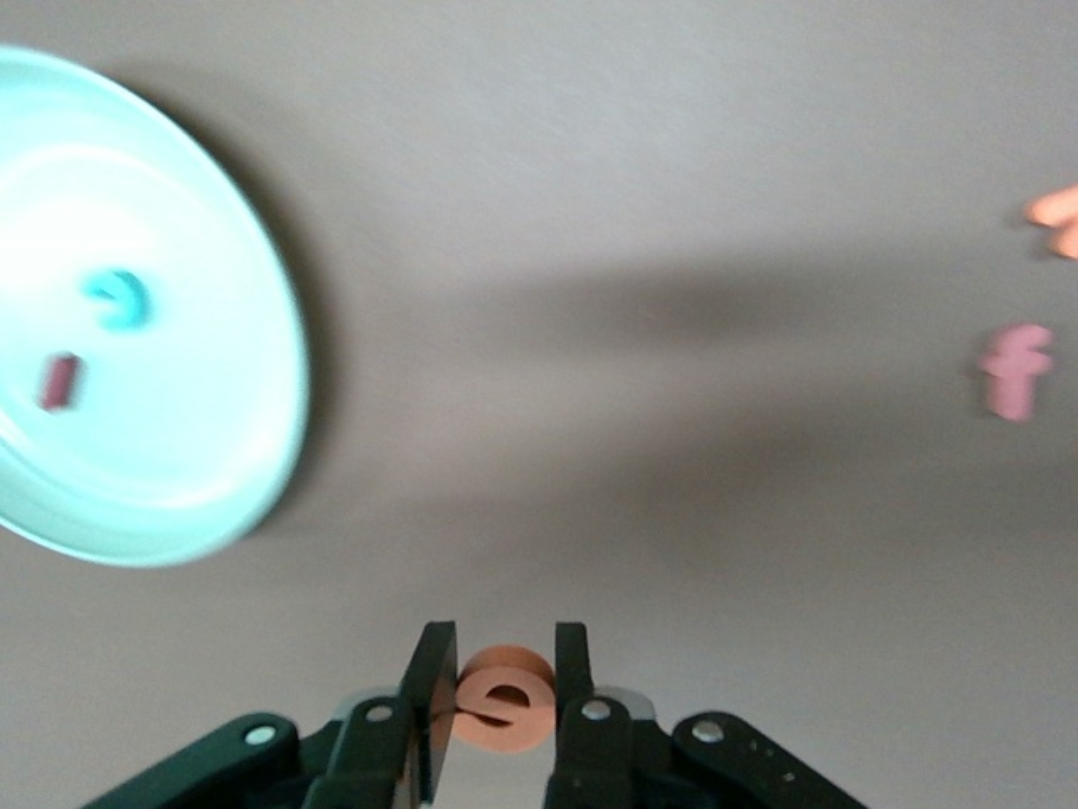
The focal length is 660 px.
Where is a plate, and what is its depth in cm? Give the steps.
Location: (144, 270)
Edges: (154, 110), (154, 565)
Size in the image = 565 - 110 = 455 px
Physical size: about 18.0 cm
Depth = focal length * physical size / size in the image = 660 * 18.0 / 455 = 26.1 cm
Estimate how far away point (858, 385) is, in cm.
23.7
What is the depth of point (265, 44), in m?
0.23
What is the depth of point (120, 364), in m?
0.27
